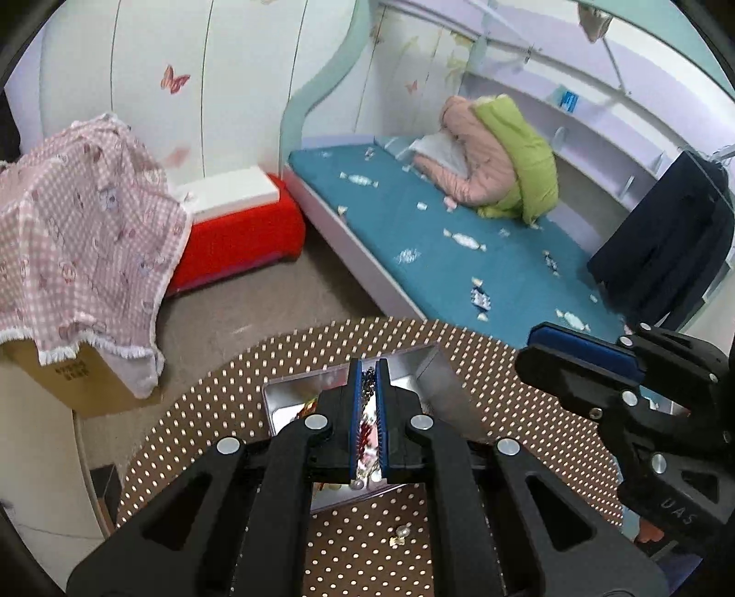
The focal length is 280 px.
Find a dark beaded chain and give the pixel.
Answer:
[368,384]

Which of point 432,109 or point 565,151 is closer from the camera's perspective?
point 565,151

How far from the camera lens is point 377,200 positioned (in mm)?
1031

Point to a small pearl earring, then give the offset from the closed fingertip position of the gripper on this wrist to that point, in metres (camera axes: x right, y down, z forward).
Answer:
(401, 532), offset (0.027, 0.153, 0.034)

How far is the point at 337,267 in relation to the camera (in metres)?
1.36

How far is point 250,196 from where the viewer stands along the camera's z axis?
3.202 feet

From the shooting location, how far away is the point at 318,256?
54.48 inches

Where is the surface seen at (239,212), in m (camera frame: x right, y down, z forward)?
(-0.490, -0.321, 0.969)

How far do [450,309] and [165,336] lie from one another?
3.491ft

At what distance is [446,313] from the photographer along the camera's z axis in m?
0.72

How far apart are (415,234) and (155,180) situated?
0.95m

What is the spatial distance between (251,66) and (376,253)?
3.135ft

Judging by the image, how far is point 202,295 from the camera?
3.550 feet

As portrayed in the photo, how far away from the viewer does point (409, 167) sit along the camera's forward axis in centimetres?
130.7

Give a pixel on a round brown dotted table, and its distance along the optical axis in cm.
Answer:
[220,405], 21.3 cm

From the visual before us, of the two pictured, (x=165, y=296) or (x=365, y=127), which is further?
(x=365, y=127)

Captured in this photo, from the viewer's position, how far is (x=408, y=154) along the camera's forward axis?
4.310 feet

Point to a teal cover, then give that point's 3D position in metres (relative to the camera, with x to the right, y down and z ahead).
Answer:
(458, 239), at (0.328, -0.208, 0.968)

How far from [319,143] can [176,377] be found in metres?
1.24

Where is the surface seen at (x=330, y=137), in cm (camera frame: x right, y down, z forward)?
(-18.9, -80.9, 126.4)

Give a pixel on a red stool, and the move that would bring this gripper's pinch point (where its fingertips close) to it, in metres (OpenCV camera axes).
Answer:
(239, 234), offset (-0.505, -0.278, 0.879)

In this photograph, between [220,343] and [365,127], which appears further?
[365,127]

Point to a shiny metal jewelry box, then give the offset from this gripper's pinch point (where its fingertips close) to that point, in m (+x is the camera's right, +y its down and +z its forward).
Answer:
(432, 372), offset (0.056, 0.031, 0.104)
